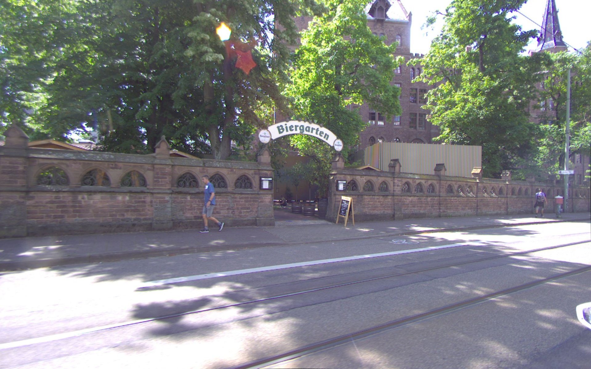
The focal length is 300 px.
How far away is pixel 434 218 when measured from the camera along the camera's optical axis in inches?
587

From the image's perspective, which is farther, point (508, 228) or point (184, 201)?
point (508, 228)

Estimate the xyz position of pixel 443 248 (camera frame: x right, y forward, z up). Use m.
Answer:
(3.80, 7.91, -1.54)

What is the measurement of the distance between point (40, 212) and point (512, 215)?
22220 millimetres

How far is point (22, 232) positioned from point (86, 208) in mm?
1421

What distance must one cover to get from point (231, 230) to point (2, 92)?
2394 centimetres

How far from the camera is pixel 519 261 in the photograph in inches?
256

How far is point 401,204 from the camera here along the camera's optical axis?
49.9ft

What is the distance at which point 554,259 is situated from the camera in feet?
21.6

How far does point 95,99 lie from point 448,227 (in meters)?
15.5

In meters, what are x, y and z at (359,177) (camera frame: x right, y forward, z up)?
(2.83, 13.84, 0.42)

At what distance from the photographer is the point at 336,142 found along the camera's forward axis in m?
13.3

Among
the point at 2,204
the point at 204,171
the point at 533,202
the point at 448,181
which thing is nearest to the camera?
the point at 2,204

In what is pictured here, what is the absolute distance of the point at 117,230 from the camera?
885cm

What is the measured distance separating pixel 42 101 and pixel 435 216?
2018cm

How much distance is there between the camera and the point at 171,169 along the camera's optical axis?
9722 millimetres

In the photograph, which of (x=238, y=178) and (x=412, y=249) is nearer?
(x=412, y=249)

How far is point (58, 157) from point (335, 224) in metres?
9.09

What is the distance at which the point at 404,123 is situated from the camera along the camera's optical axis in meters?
41.2

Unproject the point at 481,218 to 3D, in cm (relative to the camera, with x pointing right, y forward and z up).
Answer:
(964, 1587, -159)

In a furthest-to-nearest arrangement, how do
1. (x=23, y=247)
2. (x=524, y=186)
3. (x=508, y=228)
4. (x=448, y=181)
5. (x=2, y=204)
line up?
(x=524, y=186), (x=448, y=181), (x=508, y=228), (x=2, y=204), (x=23, y=247)

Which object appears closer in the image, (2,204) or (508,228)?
(2,204)

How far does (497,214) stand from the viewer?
60.5ft
